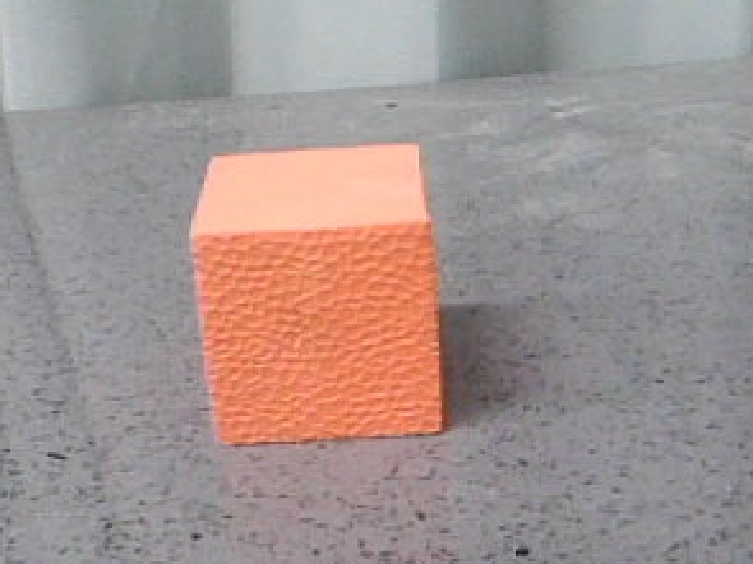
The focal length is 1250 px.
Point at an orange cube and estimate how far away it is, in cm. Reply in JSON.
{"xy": [315, 248], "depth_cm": 30.3}
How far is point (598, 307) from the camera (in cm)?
38.8
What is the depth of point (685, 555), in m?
0.27
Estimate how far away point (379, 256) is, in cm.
30.3
